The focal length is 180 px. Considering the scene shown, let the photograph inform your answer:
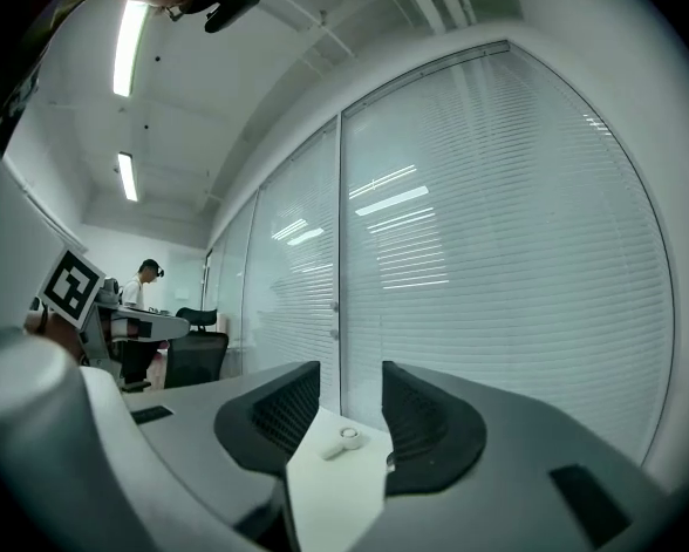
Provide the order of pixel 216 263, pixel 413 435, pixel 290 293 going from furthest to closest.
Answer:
pixel 216 263 → pixel 290 293 → pixel 413 435

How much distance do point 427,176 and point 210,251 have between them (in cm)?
425.5

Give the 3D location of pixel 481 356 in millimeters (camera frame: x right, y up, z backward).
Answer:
(341, -205, -354)

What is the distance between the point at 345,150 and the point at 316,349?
39.06 inches

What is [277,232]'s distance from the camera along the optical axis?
44.46 inches

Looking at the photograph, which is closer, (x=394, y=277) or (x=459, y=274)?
(x=459, y=274)

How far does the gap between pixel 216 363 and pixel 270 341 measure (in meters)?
0.56

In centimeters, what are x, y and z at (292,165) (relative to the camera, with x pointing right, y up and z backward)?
(-40.0, 83.2, -119.3)

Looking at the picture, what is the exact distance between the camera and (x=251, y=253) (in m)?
1.40

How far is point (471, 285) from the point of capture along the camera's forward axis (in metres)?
0.40

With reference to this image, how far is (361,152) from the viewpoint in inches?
29.06

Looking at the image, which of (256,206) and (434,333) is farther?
(256,206)

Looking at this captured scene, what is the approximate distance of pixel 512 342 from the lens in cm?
30.8

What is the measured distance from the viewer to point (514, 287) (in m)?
0.32

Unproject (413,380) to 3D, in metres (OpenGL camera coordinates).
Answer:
(0.036, -0.056, -0.083)

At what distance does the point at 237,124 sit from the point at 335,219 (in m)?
2.34

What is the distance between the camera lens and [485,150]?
1.266 ft

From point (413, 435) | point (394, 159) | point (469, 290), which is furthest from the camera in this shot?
point (394, 159)

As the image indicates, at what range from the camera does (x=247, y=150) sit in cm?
216.0

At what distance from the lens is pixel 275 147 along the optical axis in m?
1.50

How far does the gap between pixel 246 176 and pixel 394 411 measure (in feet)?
9.05

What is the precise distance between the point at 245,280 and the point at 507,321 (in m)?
1.64
